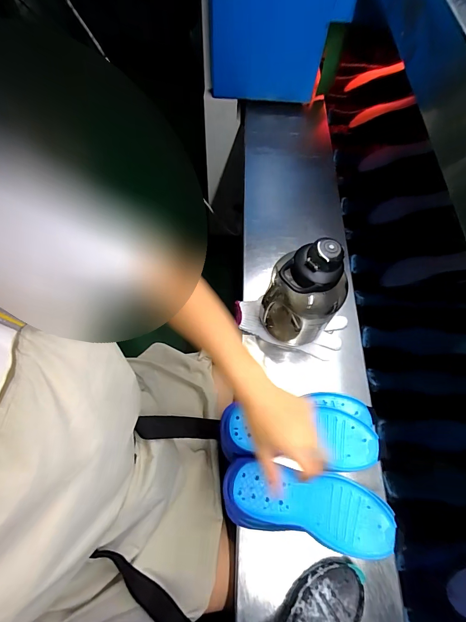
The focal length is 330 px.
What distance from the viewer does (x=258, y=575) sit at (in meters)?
0.596

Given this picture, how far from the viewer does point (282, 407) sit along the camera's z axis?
0.360 m

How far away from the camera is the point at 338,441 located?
20.83 inches

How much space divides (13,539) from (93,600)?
32.8cm

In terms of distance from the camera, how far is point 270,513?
0.461 meters

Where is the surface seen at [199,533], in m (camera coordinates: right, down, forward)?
(-0.052, 0.347, 0.511)

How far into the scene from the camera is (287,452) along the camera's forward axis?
338 millimetres

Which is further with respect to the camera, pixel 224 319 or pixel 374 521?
pixel 374 521

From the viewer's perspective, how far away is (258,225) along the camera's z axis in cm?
78.3

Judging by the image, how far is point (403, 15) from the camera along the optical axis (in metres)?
0.554

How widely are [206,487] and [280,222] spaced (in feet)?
1.972

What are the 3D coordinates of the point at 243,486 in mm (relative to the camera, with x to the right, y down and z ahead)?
(15, 250, 468)

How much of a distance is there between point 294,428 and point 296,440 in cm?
1.3

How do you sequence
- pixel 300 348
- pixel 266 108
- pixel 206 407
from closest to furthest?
1. pixel 206 407
2. pixel 300 348
3. pixel 266 108

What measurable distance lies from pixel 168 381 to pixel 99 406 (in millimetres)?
334

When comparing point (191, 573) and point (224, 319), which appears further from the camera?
point (191, 573)

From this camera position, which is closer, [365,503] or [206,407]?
[365,503]

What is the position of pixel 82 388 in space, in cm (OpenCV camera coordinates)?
(-11.2, 5.8, 24.4)

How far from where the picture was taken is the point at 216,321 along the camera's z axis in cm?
36.9

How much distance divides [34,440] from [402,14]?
0.797 m

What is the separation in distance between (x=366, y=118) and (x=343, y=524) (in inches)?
45.56

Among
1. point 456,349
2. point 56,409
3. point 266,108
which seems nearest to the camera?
point 56,409

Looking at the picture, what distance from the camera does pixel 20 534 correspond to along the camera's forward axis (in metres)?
0.196
